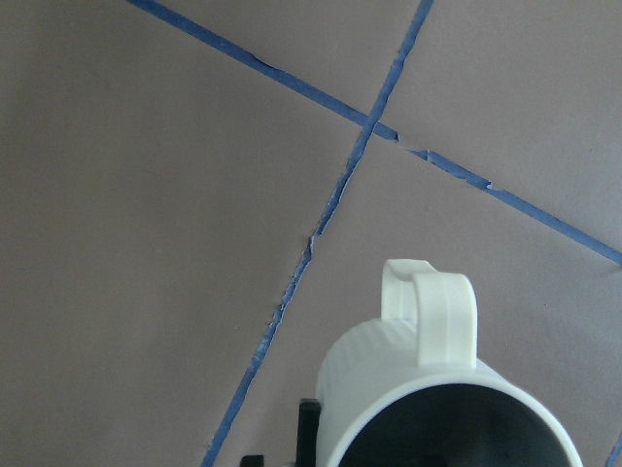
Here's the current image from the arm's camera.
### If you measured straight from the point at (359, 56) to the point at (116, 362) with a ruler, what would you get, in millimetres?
~320 millimetres.

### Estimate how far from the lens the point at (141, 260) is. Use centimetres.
~36.3 centimetres.

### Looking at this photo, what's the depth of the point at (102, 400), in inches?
~14.7 inches.

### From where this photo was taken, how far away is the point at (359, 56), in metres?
~0.370 metres.

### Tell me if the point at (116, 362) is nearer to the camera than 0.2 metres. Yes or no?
No.

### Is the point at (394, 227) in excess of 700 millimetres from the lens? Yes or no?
No.

